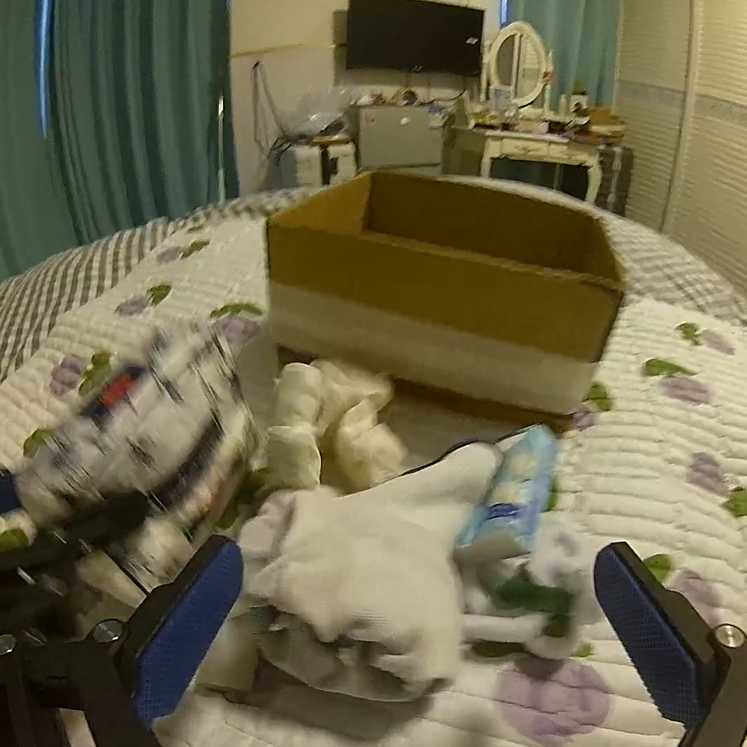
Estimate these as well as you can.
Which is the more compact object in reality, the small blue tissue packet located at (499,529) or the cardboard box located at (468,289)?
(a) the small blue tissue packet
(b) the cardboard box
a
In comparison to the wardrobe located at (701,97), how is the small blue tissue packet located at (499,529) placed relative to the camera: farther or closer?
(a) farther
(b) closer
b
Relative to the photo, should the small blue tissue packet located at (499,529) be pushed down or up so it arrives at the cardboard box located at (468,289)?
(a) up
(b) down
a
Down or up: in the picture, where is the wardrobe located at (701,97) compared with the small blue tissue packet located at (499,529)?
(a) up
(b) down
a
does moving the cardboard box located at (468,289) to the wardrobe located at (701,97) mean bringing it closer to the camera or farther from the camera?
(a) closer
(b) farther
b
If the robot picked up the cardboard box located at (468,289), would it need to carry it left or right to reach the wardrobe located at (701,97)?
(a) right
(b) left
a
